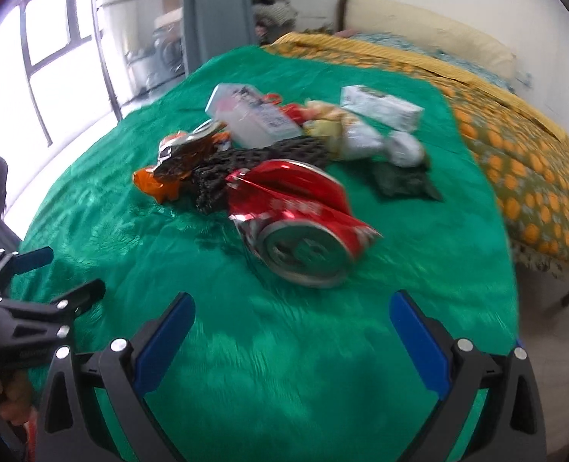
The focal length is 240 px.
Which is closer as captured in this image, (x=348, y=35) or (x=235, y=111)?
(x=235, y=111)

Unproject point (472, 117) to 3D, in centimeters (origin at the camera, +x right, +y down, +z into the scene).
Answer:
(42.8, -26.2, 35.9)

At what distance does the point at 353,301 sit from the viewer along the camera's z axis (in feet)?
0.44

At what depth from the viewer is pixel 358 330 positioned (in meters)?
0.12

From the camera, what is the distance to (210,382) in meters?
0.11

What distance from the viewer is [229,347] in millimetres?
119

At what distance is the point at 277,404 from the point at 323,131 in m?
0.22

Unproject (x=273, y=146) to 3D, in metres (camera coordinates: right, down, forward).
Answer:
(-0.009, -0.067, 0.177)

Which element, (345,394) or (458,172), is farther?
(458,172)

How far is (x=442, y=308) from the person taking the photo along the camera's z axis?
0.12 meters

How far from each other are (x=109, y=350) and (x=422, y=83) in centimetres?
74.8

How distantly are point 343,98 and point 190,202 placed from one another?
28.3cm

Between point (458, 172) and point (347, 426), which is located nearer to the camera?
point (347, 426)

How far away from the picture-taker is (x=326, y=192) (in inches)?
5.35

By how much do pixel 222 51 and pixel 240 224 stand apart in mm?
1876

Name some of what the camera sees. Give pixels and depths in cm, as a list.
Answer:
- crushed red can (295, 223): 11.5 cm
- slick green cloth (329, 360): 11.3 cm

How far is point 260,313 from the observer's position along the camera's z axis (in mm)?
133

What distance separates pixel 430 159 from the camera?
0.24 m
